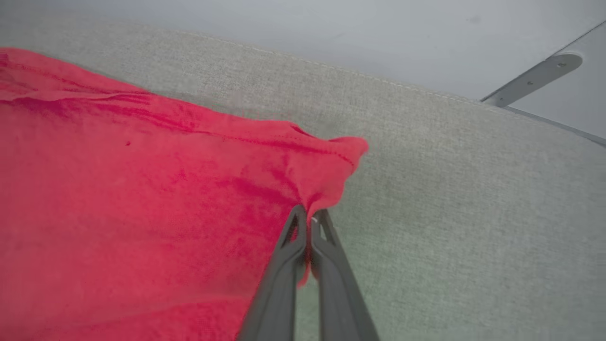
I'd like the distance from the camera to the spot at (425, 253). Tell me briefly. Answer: The spot at (425, 253) has a depth from the camera of 16.2 centimeters.
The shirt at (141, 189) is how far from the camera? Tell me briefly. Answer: Relative to the camera, the shirt at (141, 189) sits at a depth of 16.4 centimeters.
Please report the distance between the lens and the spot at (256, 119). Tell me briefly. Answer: In camera coordinates, the spot at (256, 119) has a depth of 17.4 centimeters.
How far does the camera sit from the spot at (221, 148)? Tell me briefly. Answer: Seen from the camera, the spot at (221, 148) lies at a depth of 16.9 centimeters.
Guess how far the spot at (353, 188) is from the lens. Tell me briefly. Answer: The spot at (353, 188) has a depth from the camera of 16.8 centimeters.
